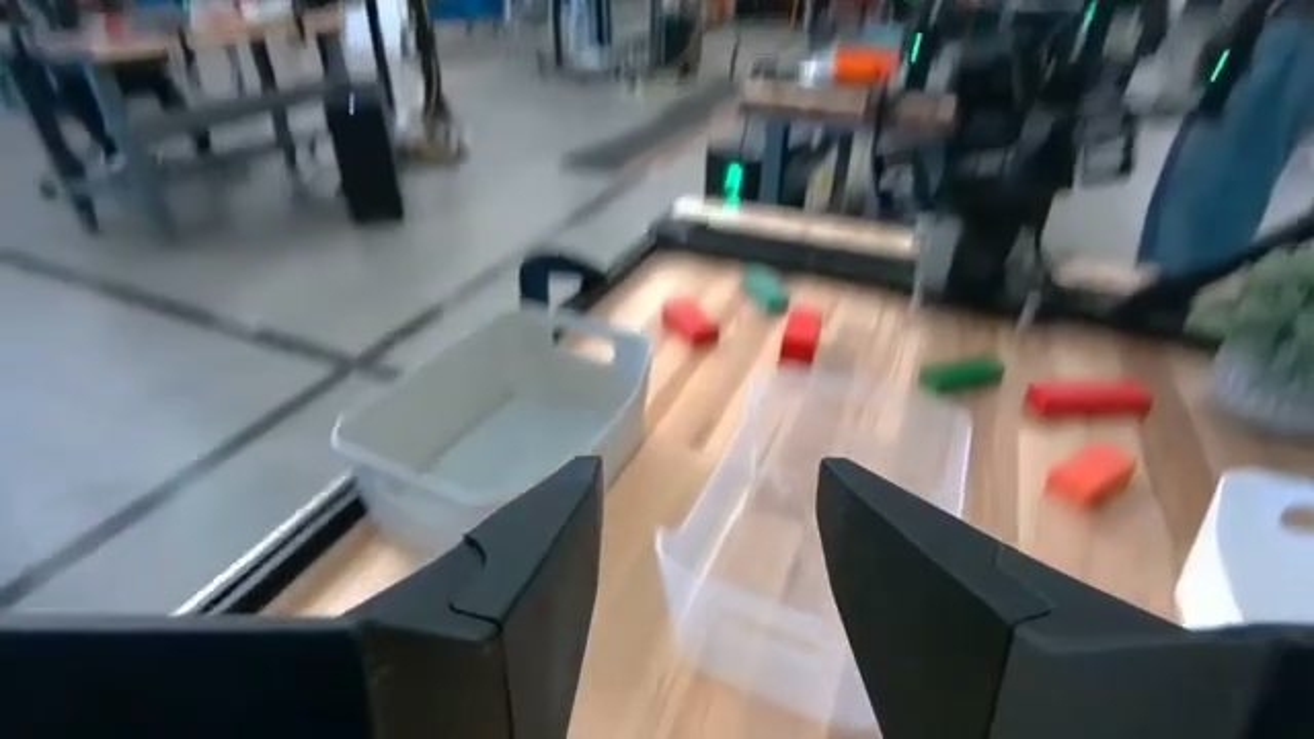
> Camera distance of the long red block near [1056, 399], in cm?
About 54 cm.
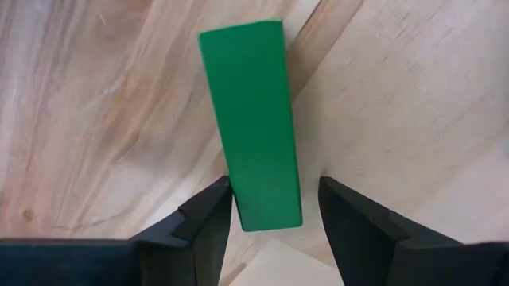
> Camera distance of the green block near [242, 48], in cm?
About 7 cm.
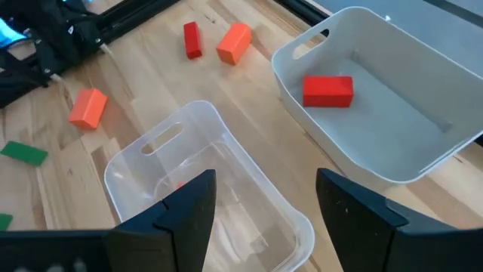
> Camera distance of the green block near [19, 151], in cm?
About 38 cm.
